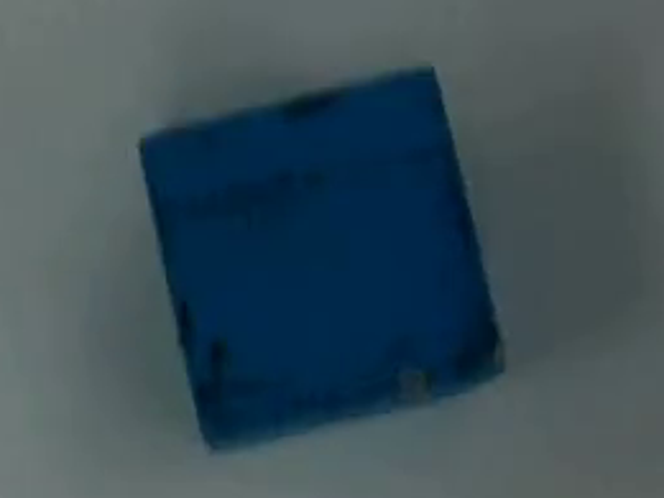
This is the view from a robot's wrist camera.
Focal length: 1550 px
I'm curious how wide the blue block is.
0.050 meters.
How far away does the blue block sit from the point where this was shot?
0.250 meters.
